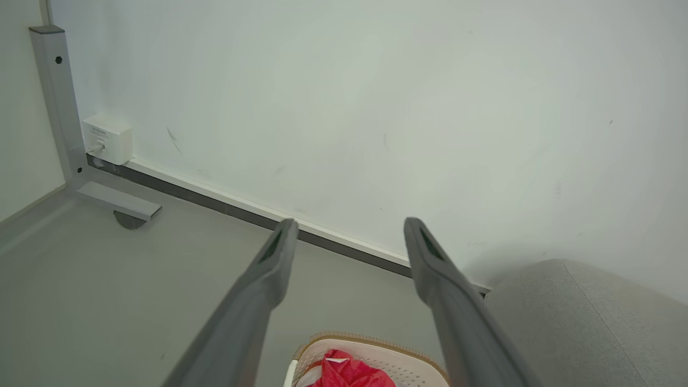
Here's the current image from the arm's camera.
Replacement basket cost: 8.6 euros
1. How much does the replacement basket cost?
The replacement basket costs 8.6 euros.
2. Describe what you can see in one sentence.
Two grey gripper fingers reach over a grey floor beside a pale, scuffed wall, with a light-coloured basket holding something red below and a rounded grey padded object on the right.
3. the depth at the basket at (397,363)? Roughly is fine.
Its depth is about 47 cm.
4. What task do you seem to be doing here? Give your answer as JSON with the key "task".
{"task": "possibly picking up or placing a red item at a basket, though the gripper is empty and the task isn't certain"}
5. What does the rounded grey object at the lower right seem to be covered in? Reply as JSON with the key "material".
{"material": "fabric"}
